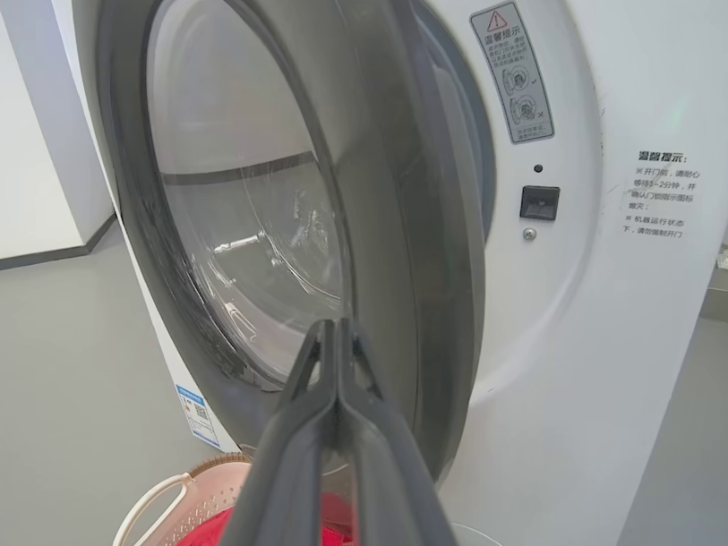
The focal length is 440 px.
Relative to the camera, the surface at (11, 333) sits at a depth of 101 centimetres.
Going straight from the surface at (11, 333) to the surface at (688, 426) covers 139 centimetres.
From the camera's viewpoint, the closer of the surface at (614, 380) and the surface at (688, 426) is the surface at (614, 380).
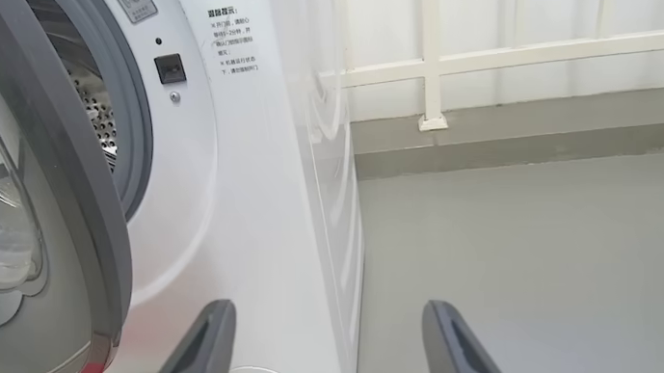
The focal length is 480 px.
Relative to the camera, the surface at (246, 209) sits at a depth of 41 centimetres.
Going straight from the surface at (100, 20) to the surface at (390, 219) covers 70 centimetres.
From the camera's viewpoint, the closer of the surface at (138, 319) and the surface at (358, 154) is the surface at (138, 319).
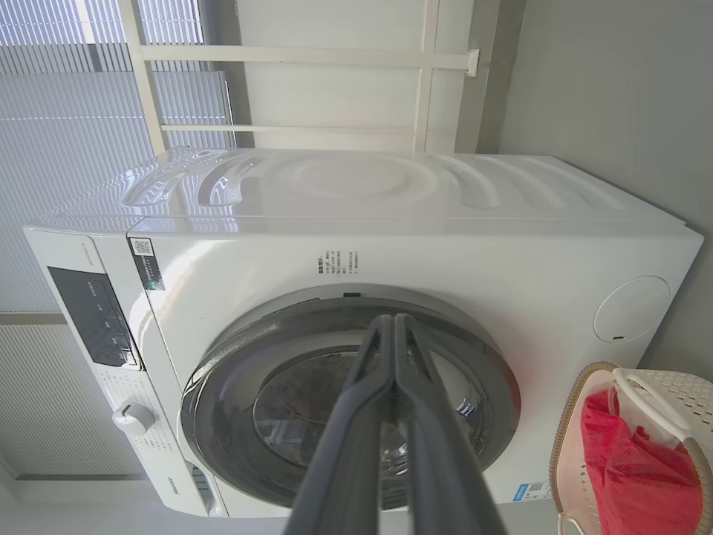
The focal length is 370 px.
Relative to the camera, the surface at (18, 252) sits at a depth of 129 centimetres.
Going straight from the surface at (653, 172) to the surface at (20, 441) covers 249 centimetres.
